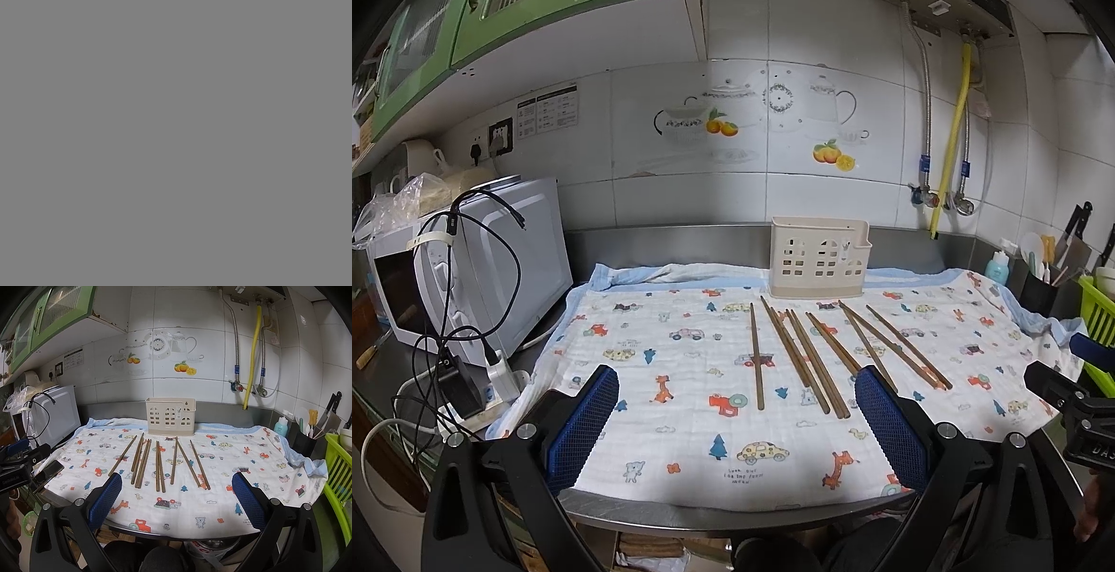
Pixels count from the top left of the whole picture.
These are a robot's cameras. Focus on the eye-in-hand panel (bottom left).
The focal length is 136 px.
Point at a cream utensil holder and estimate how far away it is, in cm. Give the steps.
Pixel: (170, 416)
Endpoints: (147, 416), (194, 417)
Size in the image = sqrt((194 - 147)^2 + (417 - 416)^2) = 47 px
True size: about 19.0 cm
Depth = focal length * true size / size in the image = 136 * 19.0 / 47 = 55.0 cm
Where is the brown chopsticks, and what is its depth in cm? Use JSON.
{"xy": [160, 466], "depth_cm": 38.5}
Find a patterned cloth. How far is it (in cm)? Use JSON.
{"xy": [220, 506], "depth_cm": 26.3}
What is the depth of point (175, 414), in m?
0.518
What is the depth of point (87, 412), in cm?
65.6
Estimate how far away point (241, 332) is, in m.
0.448
